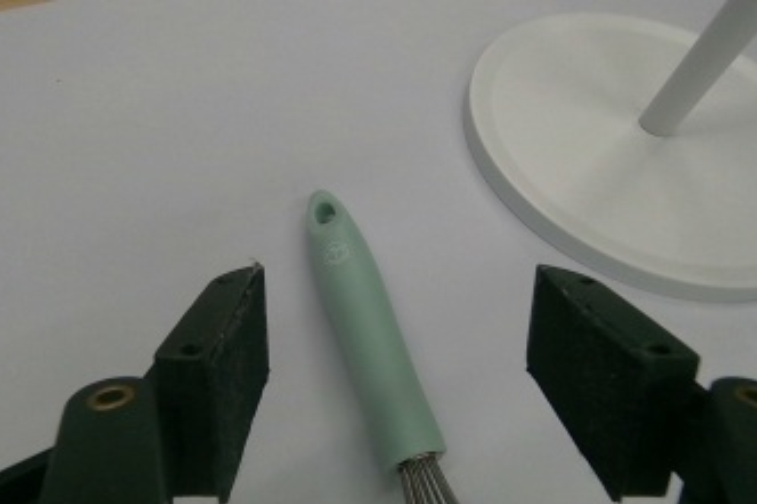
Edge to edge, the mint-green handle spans 22 millimetres.
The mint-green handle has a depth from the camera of 161 millimetres.
